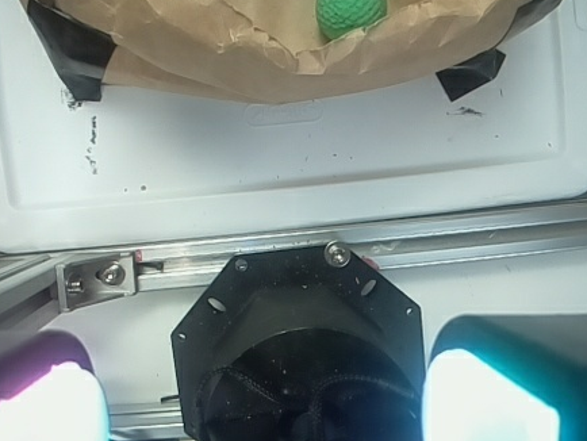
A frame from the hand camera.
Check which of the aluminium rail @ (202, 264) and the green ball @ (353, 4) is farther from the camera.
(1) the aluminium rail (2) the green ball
(1)
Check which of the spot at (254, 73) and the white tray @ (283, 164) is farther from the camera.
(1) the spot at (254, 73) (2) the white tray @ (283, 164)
(2)
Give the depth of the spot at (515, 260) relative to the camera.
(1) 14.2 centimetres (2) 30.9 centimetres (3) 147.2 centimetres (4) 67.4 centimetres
(2)
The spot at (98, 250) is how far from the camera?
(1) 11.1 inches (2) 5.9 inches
(1)
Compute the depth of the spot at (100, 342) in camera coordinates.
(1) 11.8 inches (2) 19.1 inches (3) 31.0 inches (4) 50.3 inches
(1)
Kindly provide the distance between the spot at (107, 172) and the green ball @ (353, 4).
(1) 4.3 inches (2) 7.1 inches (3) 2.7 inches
(2)
